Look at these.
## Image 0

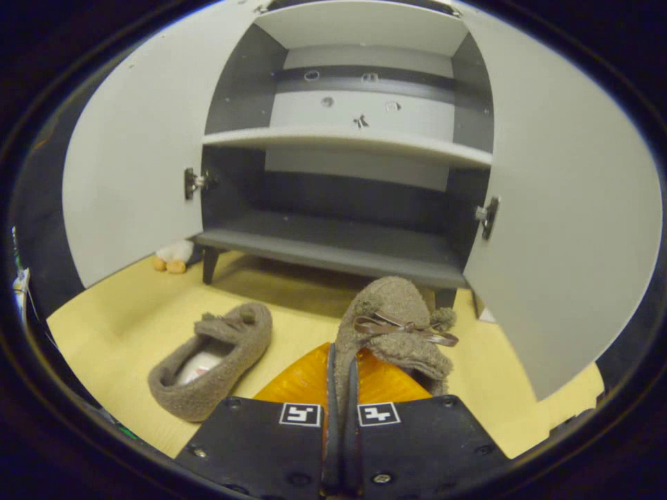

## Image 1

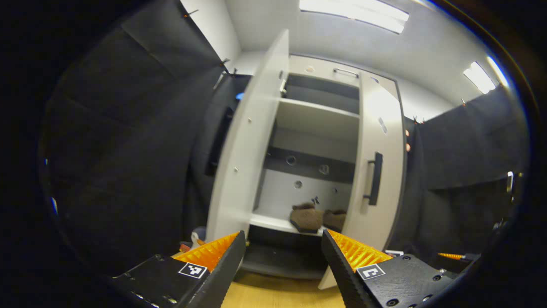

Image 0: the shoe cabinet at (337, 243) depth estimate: 13.7 inches.
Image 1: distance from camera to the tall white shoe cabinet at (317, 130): 26.6 inches.
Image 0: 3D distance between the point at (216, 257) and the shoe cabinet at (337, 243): 8.7 inches.
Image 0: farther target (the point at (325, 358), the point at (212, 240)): The point at (212, 240).
